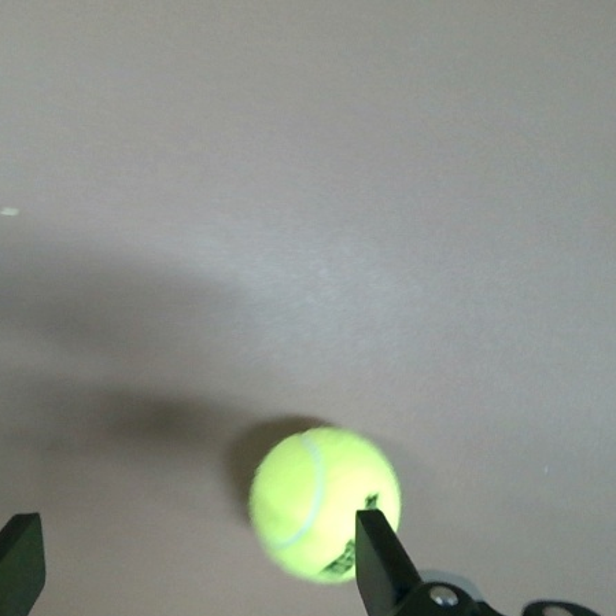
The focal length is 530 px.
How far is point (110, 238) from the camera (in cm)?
26.3
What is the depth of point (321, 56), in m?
0.265
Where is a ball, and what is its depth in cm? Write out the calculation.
Position in the image: (321, 500)
Endpoints: (271, 557), (375, 446)
Size in pixels = sqrt((375 - 271)^2 + (557 - 446)^2) = 152 px
True size ≈ 6.7 cm
Distance from the camera = focal length * true size / size in pixels = 530 * 6.7 / 152 = 23.4 cm
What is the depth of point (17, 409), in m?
0.265
